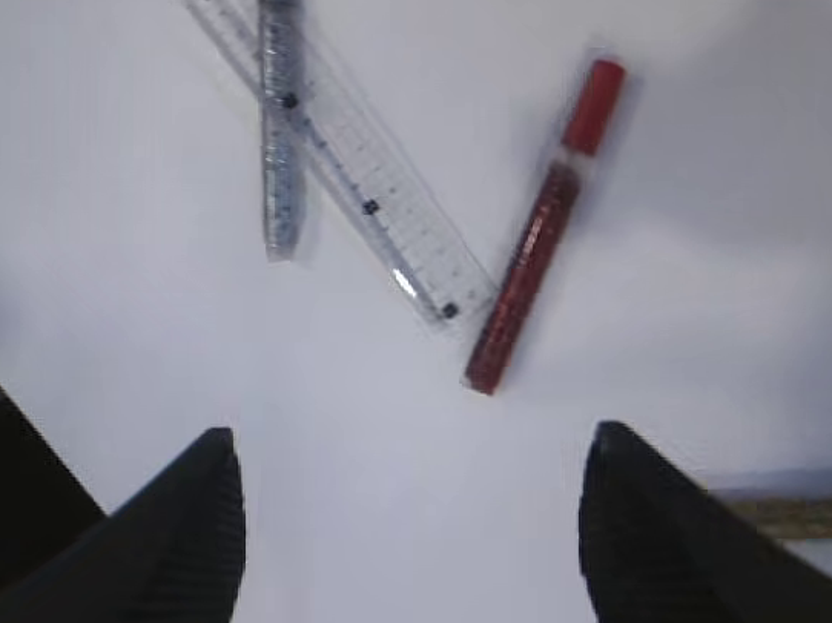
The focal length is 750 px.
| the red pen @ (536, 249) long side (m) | 0.13 |
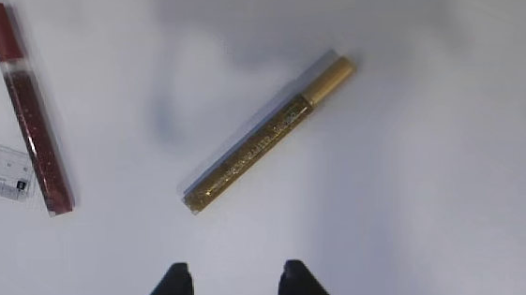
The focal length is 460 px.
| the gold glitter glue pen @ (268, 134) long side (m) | 0.13 |
